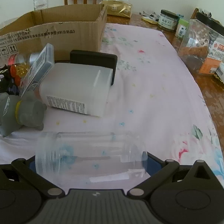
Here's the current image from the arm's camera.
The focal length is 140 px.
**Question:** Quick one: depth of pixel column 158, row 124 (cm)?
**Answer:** approx. 18.1 centimetres

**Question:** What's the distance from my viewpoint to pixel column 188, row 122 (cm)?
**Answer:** approx. 19.2 centimetres

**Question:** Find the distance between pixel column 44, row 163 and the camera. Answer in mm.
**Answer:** approx. 95 millimetres

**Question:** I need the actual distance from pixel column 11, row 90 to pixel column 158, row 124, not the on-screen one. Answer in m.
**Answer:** approx. 0.213 metres

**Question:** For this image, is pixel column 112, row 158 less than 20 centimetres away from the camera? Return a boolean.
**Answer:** true

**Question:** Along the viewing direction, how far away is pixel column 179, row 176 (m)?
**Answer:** approx. 0.080 metres

